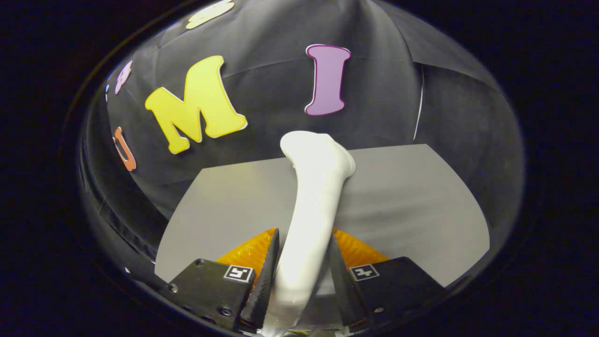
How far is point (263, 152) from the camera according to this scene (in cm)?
54.1

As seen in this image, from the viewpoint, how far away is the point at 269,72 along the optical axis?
34.1cm

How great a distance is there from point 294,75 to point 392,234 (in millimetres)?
486

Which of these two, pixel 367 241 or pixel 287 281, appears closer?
pixel 287 281

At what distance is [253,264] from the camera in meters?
0.08

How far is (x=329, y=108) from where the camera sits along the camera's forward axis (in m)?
0.47

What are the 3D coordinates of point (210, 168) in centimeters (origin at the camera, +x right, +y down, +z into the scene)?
(-21.3, -0.7, 29.7)

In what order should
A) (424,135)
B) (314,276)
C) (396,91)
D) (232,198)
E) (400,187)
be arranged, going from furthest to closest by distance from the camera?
(424,135) > (396,91) > (232,198) > (400,187) > (314,276)

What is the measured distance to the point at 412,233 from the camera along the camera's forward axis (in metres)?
0.12

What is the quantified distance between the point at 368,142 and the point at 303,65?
0.43 m

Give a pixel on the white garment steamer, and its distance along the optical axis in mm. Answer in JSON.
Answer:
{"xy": [314, 206], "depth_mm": 127}

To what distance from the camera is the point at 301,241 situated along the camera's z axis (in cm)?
10.5

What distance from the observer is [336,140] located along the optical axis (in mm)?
574

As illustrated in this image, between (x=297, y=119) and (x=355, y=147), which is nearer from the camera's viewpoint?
(x=297, y=119)

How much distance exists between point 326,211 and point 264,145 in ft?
1.48

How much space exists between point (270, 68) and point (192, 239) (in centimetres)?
49.6

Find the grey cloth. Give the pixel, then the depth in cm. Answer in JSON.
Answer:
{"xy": [407, 201], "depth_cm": 15.5}

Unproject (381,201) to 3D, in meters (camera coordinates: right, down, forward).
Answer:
(0.095, 0.043, 0.165)

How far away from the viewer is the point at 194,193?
9.09 inches
